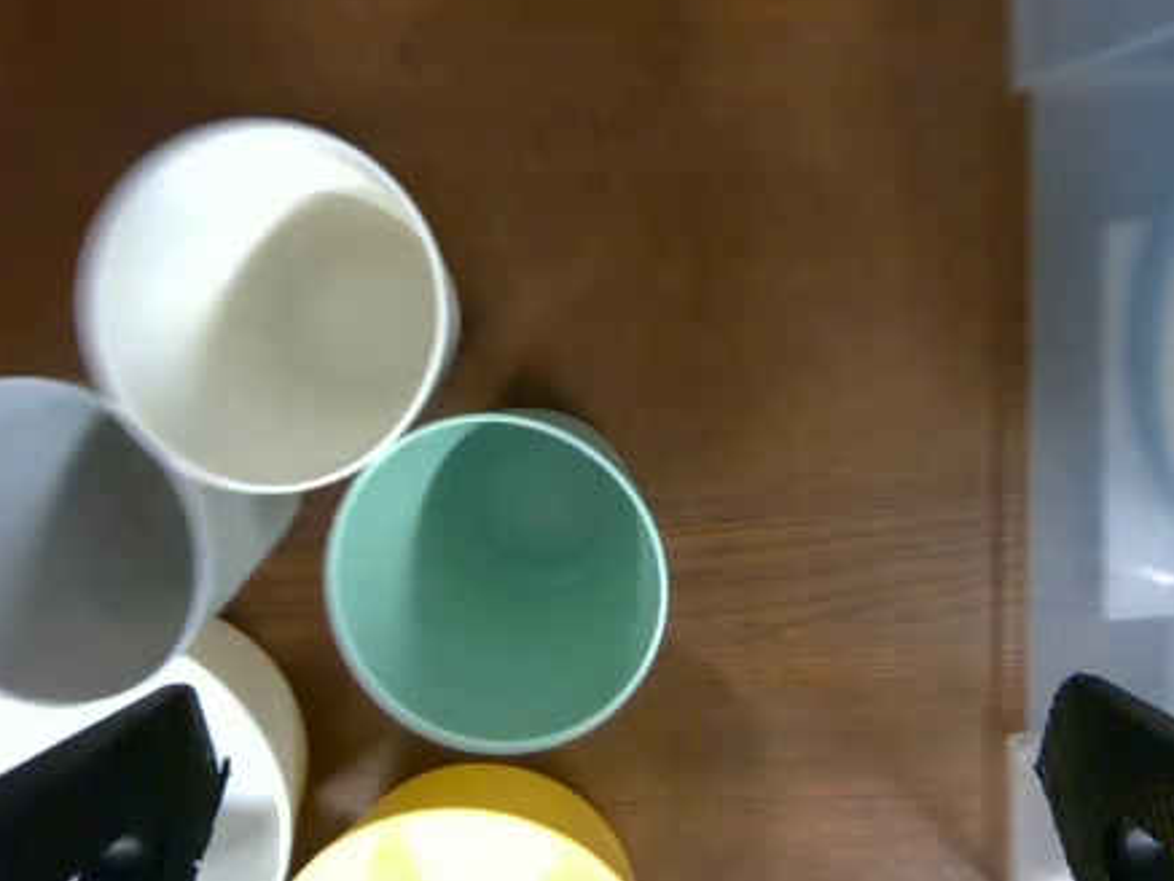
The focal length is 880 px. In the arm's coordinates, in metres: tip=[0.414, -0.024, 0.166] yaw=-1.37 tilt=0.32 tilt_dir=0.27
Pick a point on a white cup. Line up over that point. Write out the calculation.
White cup: at (264, 283)
Spot straight below the gripper: (644, 511)
Gap right in the image ≈ -0.109 m
Gap up in the image ≈ 0.051 m
Image right, in the arm's axes = (cos(yaw), sin(yaw)) = (cos(-1.37), sin(-1.37)) = (0.199, -0.980)
Image up, in the arm's axes = (-sin(yaw), cos(yaw)) = (0.980, 0.199)
Move = gap right * image right + gap up * image up = -0.109 * (0.199, -0.980) + 0.051 * (0.980, 0.199) = (0.028, 0.117) m
New position = tip + move = (0.414, -0.024) + (0.028, 0.117) = (0.442, 0.093) m
Length of the move = sqrt(0.028^2 + 0.117^2) = 0.120 m
Lined up before moving (within 0.02 m)? 0.120 >= 0.02, so no
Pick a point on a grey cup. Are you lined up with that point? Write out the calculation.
Grey cup: at (60, 557)
Spot straight below the gripper: (644, 511)
Gap right in the image ≈ -0.162 m
Gap up in the image ≈ -0.025 m
Image right, in the arm's axes = (cos(yaw), sin(yaw)) = (cos(-1.37), sin(-1.37)) = (0.199, -0.980)
Image up, in the arm's axes = (-sin(yaw), cos(yaw)) = (0.980, 0.199)
Move = gap right * image right + gap up * image up = -0.162 * (0.199, -0.980) + (-0.025) * (0.980, 0.199) = (-0.057, 0.154) m
New position = tip + move = (0.414, -0.024) + (-0.057, 0.154) = (0.357, 0.130) m
Length of the move = sqrt((-0.057)^2 + 0.154^2) = 0.164 m
Lined up (within 0.02 m)? 0.164 >= 0.02, so no
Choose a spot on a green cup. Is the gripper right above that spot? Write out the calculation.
Green cup: at (495, 557)
Spot straight below the gripper: (644, 511)
Gap right in the image ≈ -0.048 m
Gap up in the image ≈ -0.034 m
Image right, in the arm's axes = (cos(yaw), sin(yaw)) = (cos(-1.37), sin(-1.37)) = (0.199, -0.980)
Image up, in the arm's axes = (-sin(yaw), cos(yaw)) = (0.980, 0.199)
Move = gap right * image right + gap up * image up = -0.048 * (0.199, -0.980) + (-0.034) * (0.980, 0.199) = (-0.043, 0.040) m
New position = tip + move = (0.414, -0.024) + (-0.043, 0.040) = (0.371, 0.016) m
Length of the move = sqrt((-0.043)^2 + 0.040^2) = 0.059 m
Lined up (within 0.02 m)? 0.059 >= 0.02, so no
